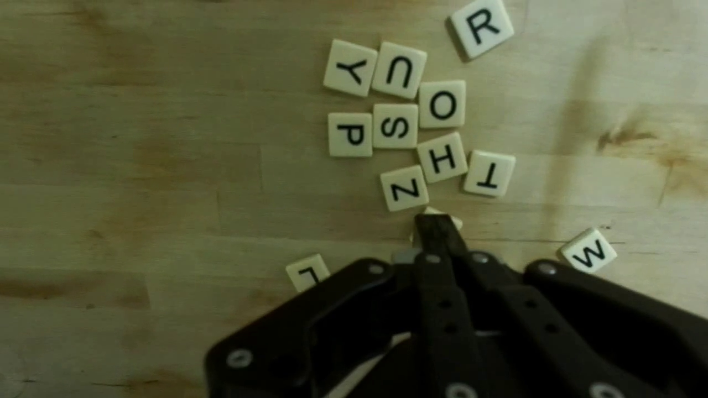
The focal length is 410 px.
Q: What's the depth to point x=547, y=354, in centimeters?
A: 7.9 cm
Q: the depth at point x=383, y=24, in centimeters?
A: 15.9 cm
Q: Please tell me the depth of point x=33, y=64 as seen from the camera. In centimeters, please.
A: 17.0 cm
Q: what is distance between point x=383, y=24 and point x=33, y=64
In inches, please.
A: 5.8 in
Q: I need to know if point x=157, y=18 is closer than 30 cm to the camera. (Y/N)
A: Y
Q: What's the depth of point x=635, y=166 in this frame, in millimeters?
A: 178 mm
